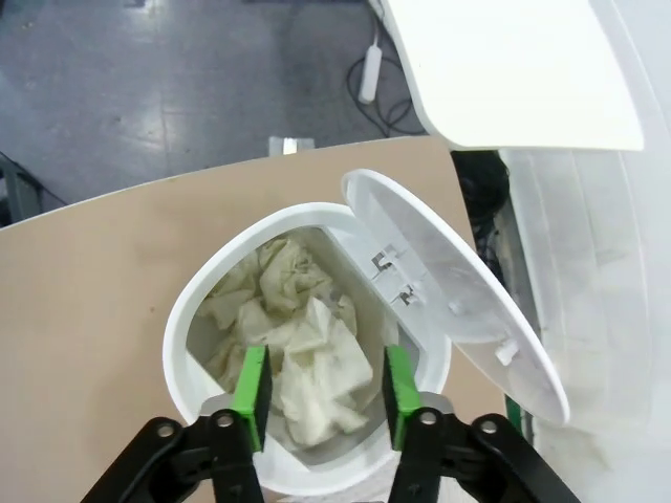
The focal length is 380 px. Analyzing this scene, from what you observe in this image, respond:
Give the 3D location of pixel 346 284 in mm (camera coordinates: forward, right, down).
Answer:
(256, 7, 16)

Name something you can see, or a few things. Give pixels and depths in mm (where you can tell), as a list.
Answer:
- round white plastic bin (185, 313): 150 mm
- crumpled white paper wads (298, 304)

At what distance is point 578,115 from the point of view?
1.549 feet

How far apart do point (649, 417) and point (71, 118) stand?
221.2 cm

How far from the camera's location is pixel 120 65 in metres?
1.037

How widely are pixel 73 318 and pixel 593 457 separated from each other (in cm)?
172.3

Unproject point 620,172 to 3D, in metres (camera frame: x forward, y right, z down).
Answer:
(0.964, 0.913, -0.285)

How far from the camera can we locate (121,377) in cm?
25.1

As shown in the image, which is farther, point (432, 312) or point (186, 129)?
point (186, 129)

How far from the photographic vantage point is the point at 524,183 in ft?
4.485

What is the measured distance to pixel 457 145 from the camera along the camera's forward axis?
1.244ft

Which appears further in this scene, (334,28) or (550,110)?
(334,28)

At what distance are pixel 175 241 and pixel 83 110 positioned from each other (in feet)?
3.662

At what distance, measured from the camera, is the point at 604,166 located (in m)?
1.014

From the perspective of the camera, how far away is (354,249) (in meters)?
0.189

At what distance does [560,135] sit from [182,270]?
1.625ft

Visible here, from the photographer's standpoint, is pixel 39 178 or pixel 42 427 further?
pixel 39 178

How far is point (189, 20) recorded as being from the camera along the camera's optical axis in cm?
112.2
